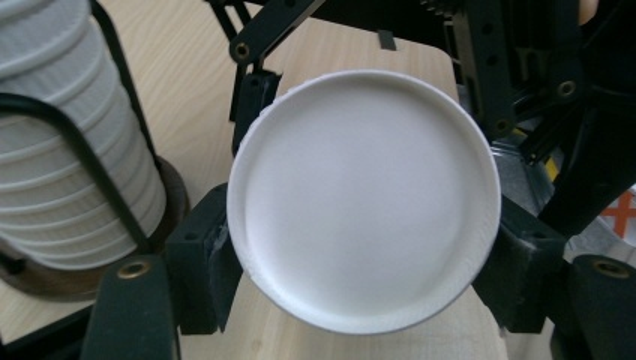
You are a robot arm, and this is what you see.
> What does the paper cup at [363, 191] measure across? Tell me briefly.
Looks like 58 mm.
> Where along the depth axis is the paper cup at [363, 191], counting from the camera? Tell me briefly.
Maybe 72 mm.
